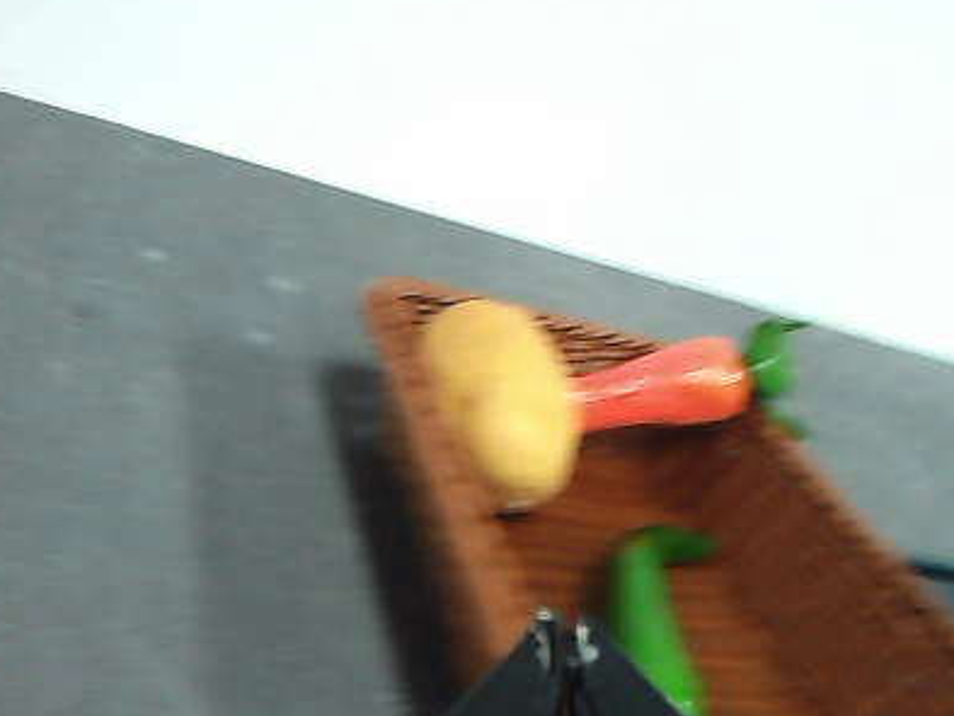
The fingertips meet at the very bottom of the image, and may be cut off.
How far forward along the gripper's axis does the wicker basket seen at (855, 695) sit relative to the gripper's fingertips in inches? Round it. Number only. 9
From the jaws, how far left or right is the wicker basket in inches? Round it. Number only. Count right as positive. +4
